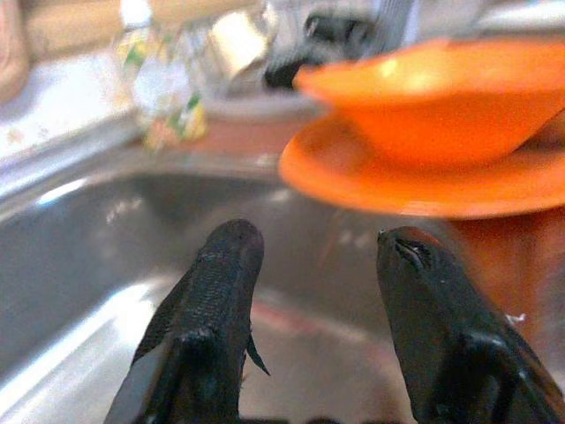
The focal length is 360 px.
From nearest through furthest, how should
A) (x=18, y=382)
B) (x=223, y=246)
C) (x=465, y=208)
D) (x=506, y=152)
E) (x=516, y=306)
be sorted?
(x=223, y=246)
(x=516, y=306)
(x=465, y=208)
(x=506, y=152)
(x=18, y=382)

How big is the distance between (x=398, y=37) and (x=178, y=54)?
382mm

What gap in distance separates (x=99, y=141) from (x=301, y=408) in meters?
0.358

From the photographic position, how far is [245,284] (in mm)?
75

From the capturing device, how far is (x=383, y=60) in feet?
1.013

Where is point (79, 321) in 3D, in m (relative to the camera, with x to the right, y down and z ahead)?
(-0.208, 0.107, 0.357)

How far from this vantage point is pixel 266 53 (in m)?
0.495

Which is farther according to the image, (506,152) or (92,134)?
(92,134)

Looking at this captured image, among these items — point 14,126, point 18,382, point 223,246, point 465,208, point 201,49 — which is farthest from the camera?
point 201,49

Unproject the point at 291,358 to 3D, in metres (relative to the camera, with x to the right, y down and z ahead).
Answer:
(0.004, 0.126, 0.313)

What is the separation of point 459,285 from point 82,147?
433 millimetres

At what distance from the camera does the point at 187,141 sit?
0.404 meters

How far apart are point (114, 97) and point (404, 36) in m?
0.454

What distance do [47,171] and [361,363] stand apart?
14.09 inches

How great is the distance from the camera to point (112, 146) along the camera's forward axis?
416 mm

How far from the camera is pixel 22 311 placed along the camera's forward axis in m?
0.316

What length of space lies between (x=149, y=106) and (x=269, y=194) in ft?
0.610

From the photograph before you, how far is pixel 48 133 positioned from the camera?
396 millimetres

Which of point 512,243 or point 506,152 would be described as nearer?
point 512,243

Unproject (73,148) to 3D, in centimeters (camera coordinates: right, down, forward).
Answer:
(-23.9, -7.4, 39.6)

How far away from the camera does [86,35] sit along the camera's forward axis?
0.421m

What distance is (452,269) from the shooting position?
73 mm

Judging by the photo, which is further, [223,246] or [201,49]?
[201,49]
